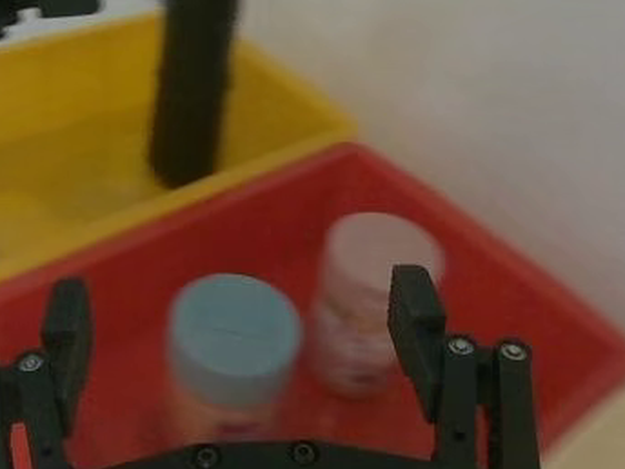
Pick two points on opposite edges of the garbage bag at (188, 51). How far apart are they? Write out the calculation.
Real size ≈ 3.7 cm
Opposite edges: (163, 49), (232, 56)
Size in the image = sqrt((232 - 163)^2 + (56 - 49)^2) = 69 px
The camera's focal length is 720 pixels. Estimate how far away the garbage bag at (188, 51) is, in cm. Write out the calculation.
Distance = focal length * real size / size in the image = 720 * 3.7 / 69 = 38.6 cm
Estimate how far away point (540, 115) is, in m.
0.374
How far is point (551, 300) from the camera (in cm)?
32.4
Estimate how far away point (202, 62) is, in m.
0.385
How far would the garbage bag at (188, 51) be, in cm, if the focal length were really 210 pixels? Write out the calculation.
Distance = focal length * real size / size in the image = 210 * 3.7 / 69 = 11.3 cm
